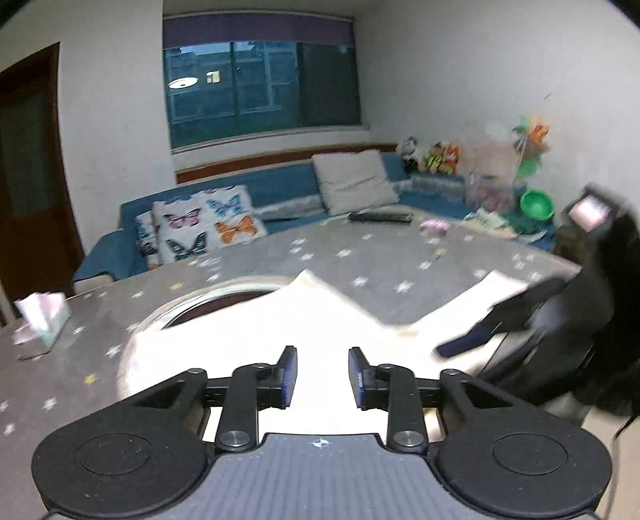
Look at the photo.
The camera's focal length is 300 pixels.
> How far back from the lens is pixel [257, 298]?
0.4m
> How far back from the lens is pixel [359, 425]?
0.2m
> How far back from the lens is pixel [528, 164]?
1.5m
> How far back from the lens is pixel [467, 131]?
1.9m
> How far back from the lens is pixel [218, 53]?
2.0m
